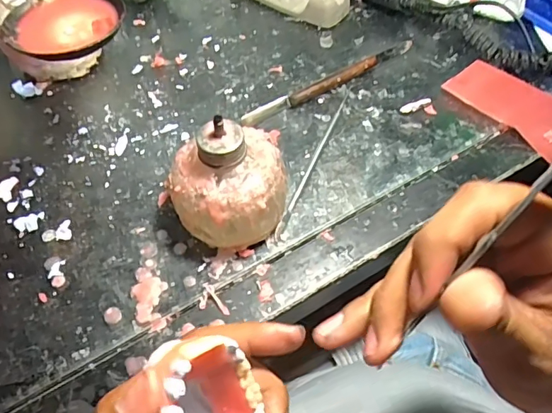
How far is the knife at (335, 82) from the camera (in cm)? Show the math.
Opposite edges: (241, 123), (411, 45)
Physical size across the line of sight ≈ 15.9 cm
Size in the image = √((411 - 241)² + (123 - 45)²) = 187 px
Focal length ≈ 480 px
Distance from the camera = focal length × physical size / size in the image = 480 × 15.9 / 187 = 40.8 cm
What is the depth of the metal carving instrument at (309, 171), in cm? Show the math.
Opposite edges: (349, 89), (274, 242)
Physical size across the line of sight ≈ 13.0 cm
Size in the image = √((349 - 274)² + (242 - 89)²) = 170 px
Distance from the camera = focal length × physical size / size in the image = 480 × 13.0 / 170 = 36.7 cm
